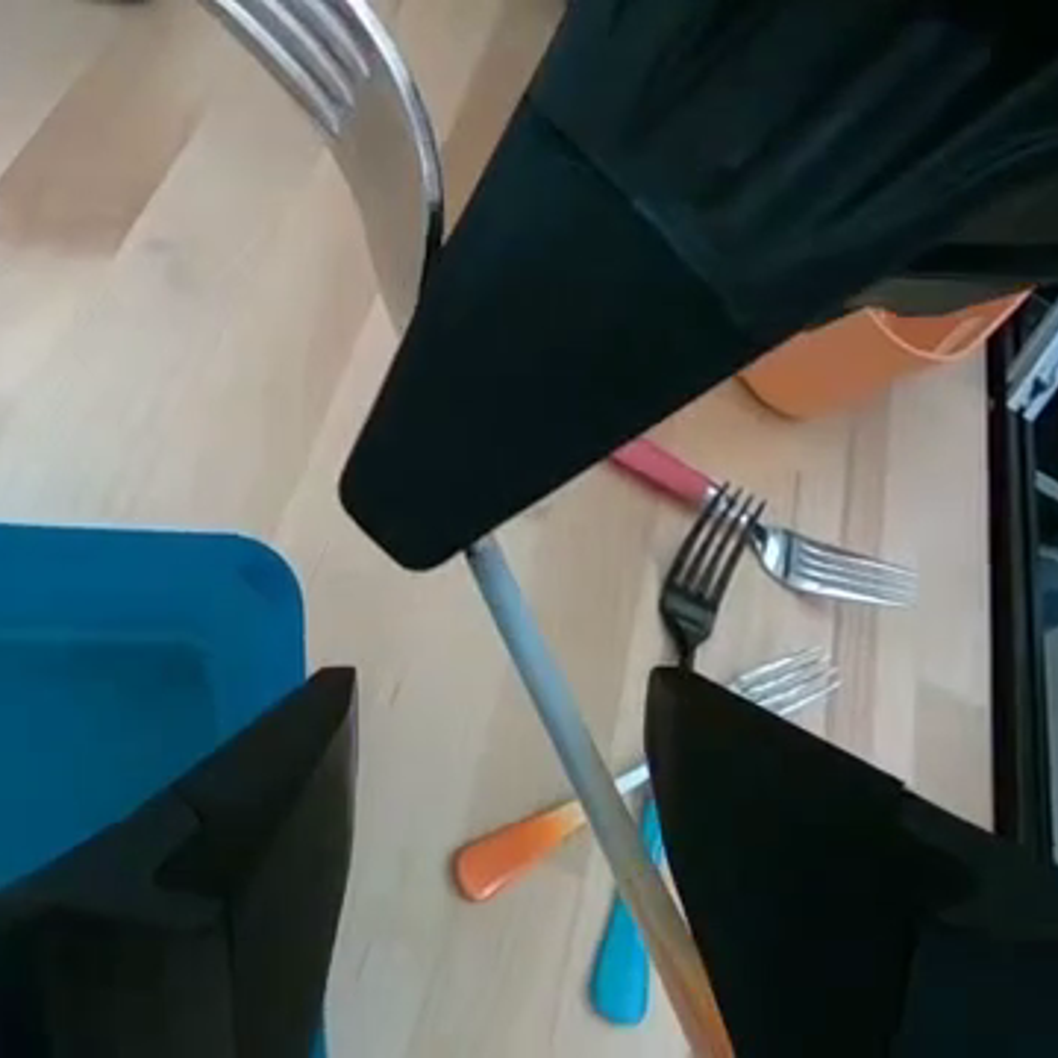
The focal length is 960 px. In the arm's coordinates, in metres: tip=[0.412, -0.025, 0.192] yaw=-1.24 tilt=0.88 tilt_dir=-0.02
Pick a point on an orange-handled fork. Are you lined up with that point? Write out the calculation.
Orange-handled fork: at (786, 686)
Going straight down, the gripper lands at: (182, 887)
Gap right in the image ≈ 0.232 m
Gap up in the image ≈ 0.086 m
Image right, in the arm's axes = (cos(yaw), sin(yaw)) = (cos(-1.24), sin(-1.24)) = (0.325, -0.946)
Image up, in the arm's axes = (-sin(yaw), cos(yaw)) = (0.946, 0.325)
Move = gap right × image right + gap up × image up = 0.232 × (0.325, -0.946) + 0.086 × (0.946, 0.325) = (0.157, -0.192) m
New position = tip + move = (0.412, -0.025) + (0.157, -0.192) = (0.569, -0.217) m
Length of the move = √(0.157² + (-0.192)²) = 0.248 m
Lined up (within 0.02 m)? 0.248 ≥ 0.02, so no
